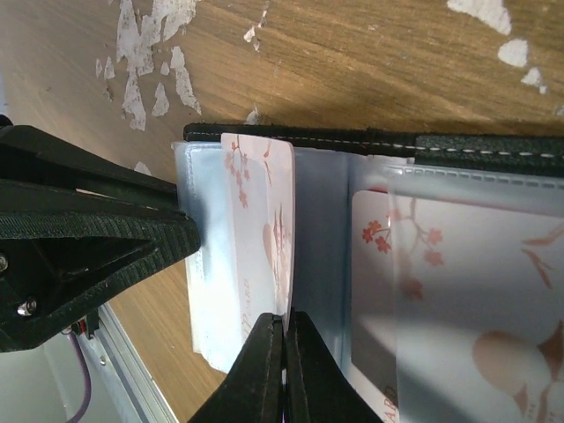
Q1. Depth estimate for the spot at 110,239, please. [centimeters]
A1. 14.5cm.

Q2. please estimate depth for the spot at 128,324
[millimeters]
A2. 270mm.

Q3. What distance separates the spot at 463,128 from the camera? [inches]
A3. 2.7in.

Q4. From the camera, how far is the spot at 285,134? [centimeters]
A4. 10.4cm.

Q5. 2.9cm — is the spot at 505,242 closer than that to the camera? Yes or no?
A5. No.

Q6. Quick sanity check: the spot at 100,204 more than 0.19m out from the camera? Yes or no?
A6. No.

